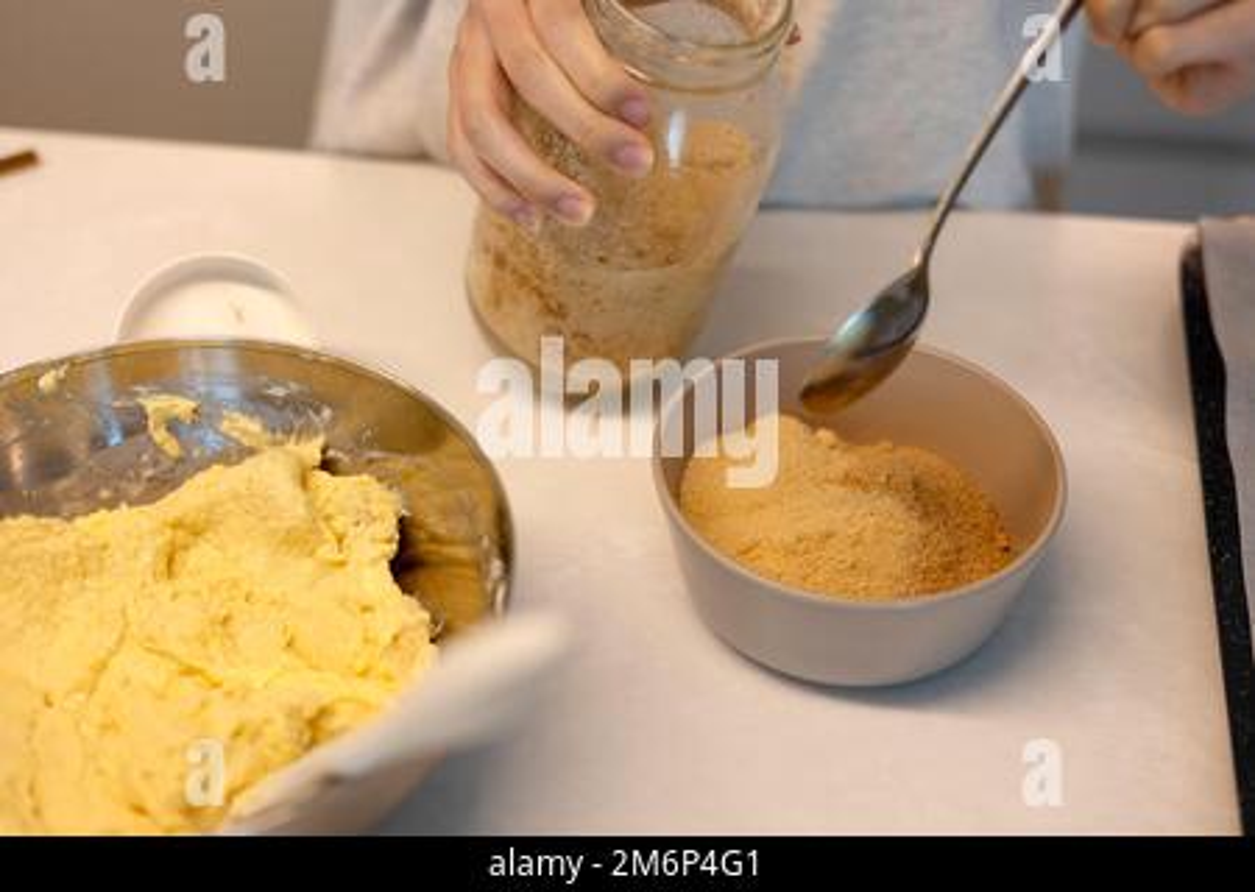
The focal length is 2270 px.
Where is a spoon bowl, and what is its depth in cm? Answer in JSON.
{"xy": [868, 347], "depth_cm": 79.3}
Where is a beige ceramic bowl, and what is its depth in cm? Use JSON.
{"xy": [902, 625], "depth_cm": 71.9}
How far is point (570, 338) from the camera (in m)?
0.82
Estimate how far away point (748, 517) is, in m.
0.76
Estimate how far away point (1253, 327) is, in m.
0.88
